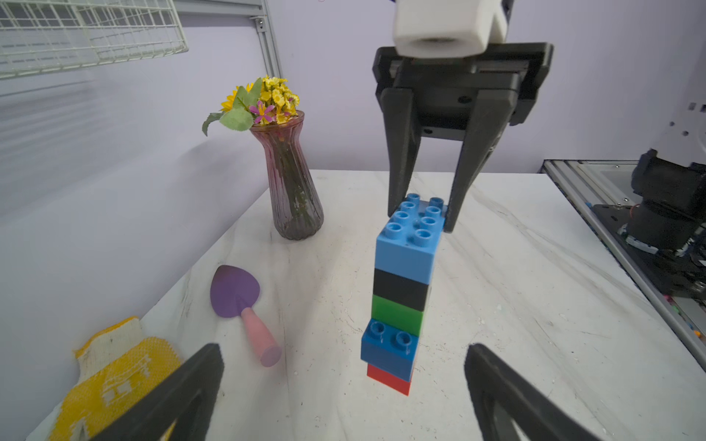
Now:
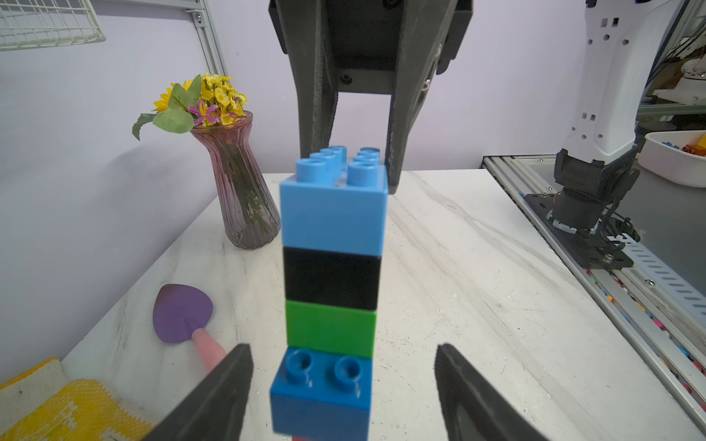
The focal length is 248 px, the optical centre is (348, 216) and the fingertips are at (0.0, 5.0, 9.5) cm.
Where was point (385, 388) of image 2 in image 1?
[417, 390]
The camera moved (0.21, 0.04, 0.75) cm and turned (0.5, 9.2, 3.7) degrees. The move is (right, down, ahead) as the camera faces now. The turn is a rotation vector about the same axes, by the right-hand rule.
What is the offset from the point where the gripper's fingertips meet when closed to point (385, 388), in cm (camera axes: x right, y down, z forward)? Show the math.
In image 1: (417, 390)
Lens distortion: small
Corrected for the turn = (417, 390) rotated by (-0.5, -9.2, -3.7) degrees = (387, 384)
Shift in y = 384 - 388 = -4 px, too small to triangulate
Depth: about 27.2 cm
Right of the camera: about 4.1 cm
Down from the camera: about 17.7 cm
From the fingertips = (right, down, depth) - fingertips = (4.1, 17.7, 27.2) - (0.0, 5.0, 9.5) = (4.1, 12.7, 17.7) cm
Between the fingers? no
